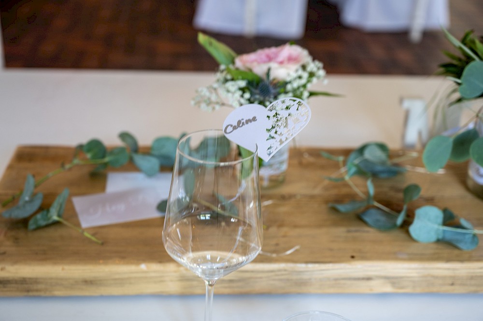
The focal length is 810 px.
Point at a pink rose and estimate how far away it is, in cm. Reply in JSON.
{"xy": [274, 61], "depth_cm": 83.7}
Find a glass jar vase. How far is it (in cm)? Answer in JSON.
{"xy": [275, 169], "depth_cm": 89.0}
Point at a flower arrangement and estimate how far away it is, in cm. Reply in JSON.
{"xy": [258, 76], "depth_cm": 83.5}
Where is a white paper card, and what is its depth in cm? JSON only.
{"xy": [124, 199], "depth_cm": 86.2}
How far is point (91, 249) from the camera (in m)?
0.778
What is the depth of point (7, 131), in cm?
102.6
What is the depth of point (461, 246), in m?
0.797
